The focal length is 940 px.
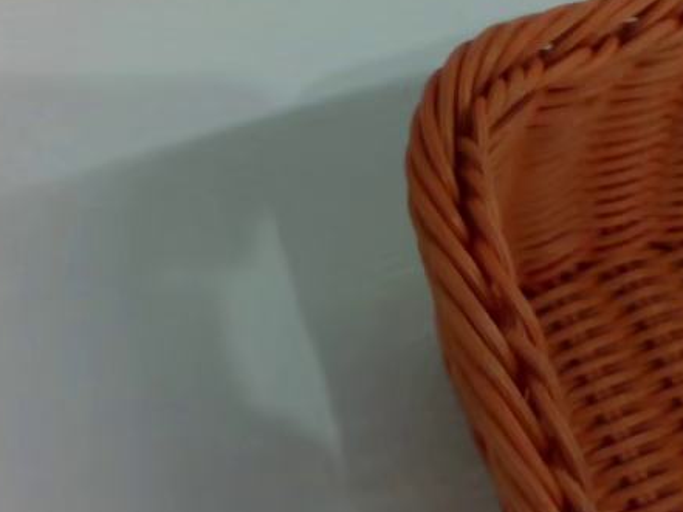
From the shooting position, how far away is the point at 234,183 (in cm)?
30.8

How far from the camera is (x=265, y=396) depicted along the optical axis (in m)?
0.29

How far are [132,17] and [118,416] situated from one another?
0.13 meters

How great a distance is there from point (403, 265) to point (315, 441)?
0.211 feet

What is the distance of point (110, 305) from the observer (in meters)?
0.29

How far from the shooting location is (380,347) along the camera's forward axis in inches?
11.74

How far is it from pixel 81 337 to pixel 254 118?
0.298 feet

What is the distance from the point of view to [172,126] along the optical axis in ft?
1.02

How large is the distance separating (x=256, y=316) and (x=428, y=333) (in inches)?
2.18

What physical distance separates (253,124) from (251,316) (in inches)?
2.58

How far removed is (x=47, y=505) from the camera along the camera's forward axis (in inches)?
10.74

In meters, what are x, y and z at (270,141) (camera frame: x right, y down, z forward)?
(-0.024, -0.038, 0.314)

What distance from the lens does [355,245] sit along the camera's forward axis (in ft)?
1.01

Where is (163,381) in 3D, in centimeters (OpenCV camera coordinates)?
(-5.4, 3.8, 28.7)

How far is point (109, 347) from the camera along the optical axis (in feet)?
0.95

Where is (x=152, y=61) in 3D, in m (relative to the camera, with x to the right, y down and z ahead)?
(-0.062, -0.065, 0.317)

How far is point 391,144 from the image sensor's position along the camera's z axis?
319mm

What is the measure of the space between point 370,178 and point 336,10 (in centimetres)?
6.2
